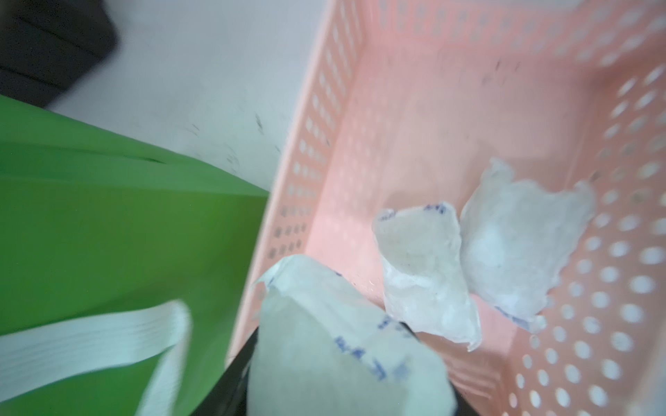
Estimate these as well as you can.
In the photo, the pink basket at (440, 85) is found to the right of the gripper.
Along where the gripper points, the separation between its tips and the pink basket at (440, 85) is 0.169 m.
